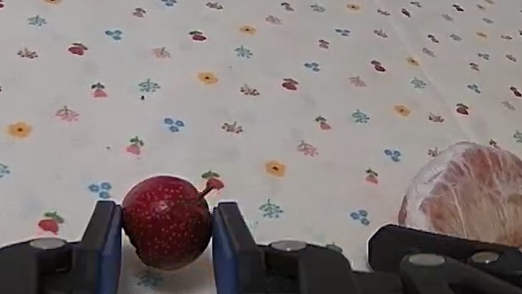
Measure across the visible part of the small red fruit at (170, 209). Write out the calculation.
Physical size ≈ 2.4 cm
Endpoints: (167, 269), (172, 176)
Size in pixels = sqrt((172 - 167)^2 + (269 - 176)^2) = 93 px
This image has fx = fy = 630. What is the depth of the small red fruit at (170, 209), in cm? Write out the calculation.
Depth = focal length * physical size / size in pixels = 630 * 2.4 / 93 = 16.3 cm
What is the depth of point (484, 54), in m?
0.326
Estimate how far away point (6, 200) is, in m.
0.180
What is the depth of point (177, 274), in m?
0.173
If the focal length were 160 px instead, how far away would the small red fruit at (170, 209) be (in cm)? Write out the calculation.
Depth = focal length * physical size / size in pixels = 160 * 2.4 / 93 = 4.1 cm
